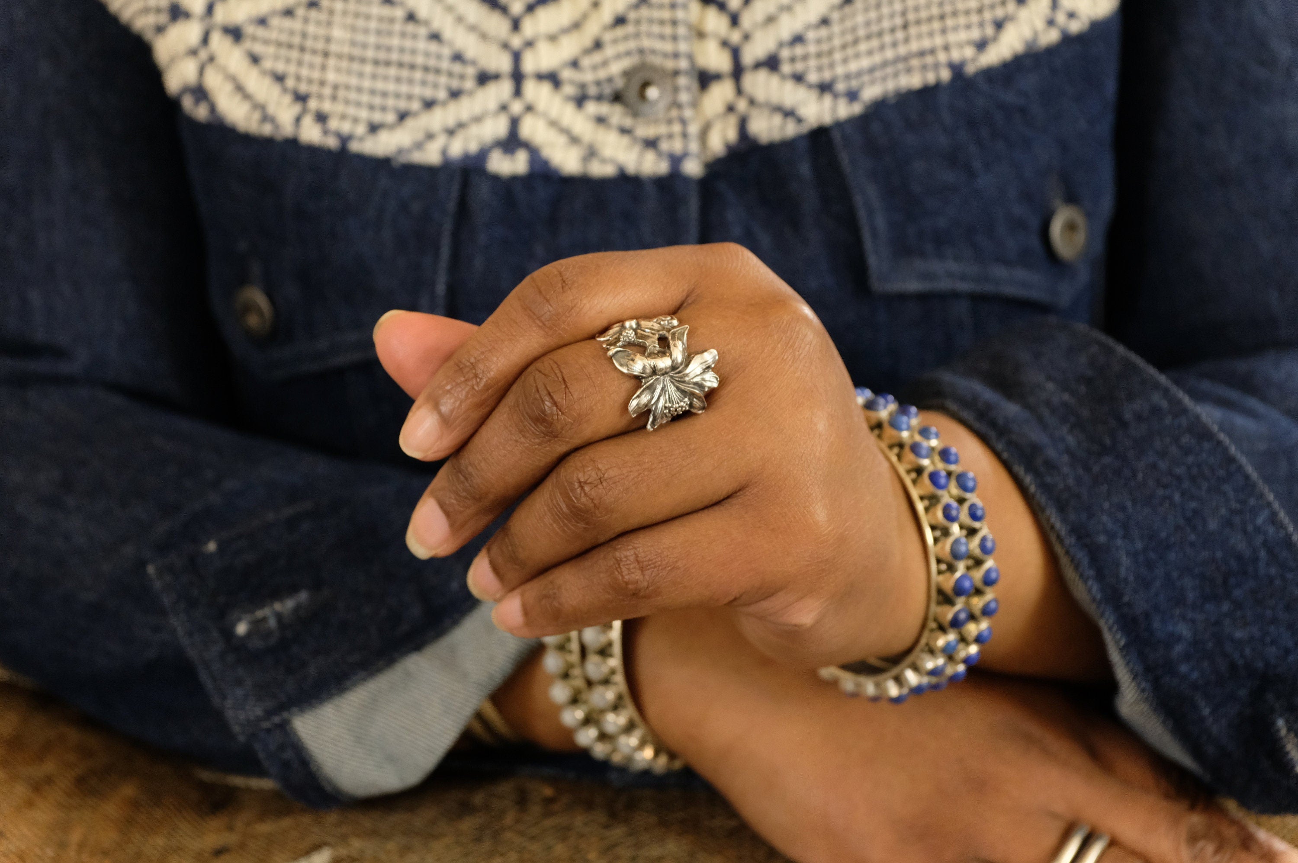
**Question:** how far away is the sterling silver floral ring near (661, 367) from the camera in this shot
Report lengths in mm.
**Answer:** 220 millimeters

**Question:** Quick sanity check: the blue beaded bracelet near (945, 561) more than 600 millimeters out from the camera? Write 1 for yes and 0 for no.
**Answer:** 0

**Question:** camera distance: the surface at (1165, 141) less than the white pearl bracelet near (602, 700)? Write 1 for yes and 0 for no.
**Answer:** 0

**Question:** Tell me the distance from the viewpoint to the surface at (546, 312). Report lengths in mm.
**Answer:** 227 millimeters

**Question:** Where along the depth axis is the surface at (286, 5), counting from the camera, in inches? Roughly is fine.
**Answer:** 14 inches

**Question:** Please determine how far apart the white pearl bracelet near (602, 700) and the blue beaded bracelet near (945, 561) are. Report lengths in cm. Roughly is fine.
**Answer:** 10 centimeters

